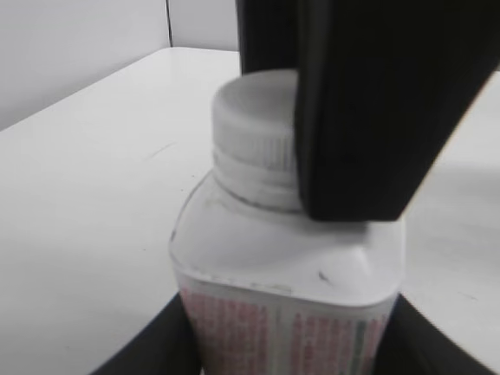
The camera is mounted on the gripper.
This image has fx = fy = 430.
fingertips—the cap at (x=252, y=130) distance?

I'd put it at 2.4 in.

